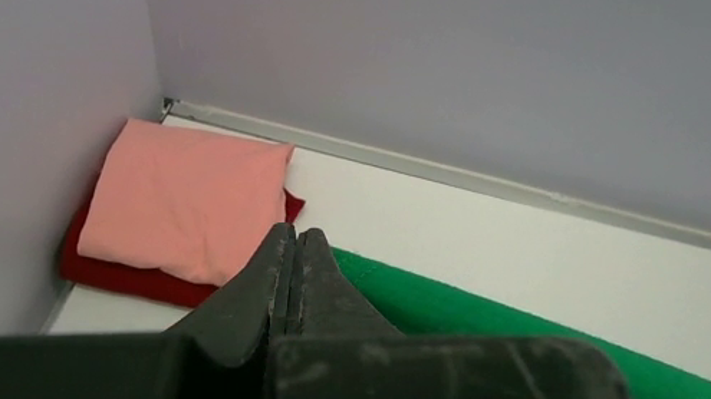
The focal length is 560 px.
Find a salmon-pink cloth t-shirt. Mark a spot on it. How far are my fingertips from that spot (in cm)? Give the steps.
Where the fingertips would meet: at (300, 234), depth ≈ 14.9 cm
Salmon-pink cloth t-shirt: at (186, 204), depth ≈ 67.4 cm
Ahead = object depth - fingertip depth = 67.4 - 14.9 = 52.5 cm
Right of the fingertips ≈ -15.8 cm
Down from the fingertips ≈ 2.1 cm
Distance = √(ahead² + right² + down²) = √(52.5² + (-15.8)² + 2.1²) = 54.9 cm
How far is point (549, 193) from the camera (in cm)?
84.3
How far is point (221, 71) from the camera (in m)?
0.810
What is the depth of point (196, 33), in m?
0.767
